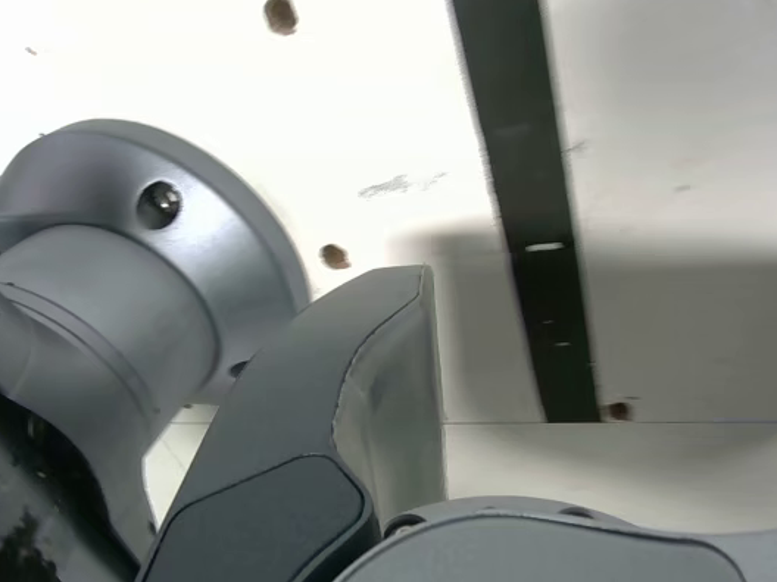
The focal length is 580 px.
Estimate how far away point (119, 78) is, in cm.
15.5
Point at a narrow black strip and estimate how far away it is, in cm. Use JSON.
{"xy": [498, 15], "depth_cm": 12.5}
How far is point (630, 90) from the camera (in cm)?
12.8
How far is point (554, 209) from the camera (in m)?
0.15
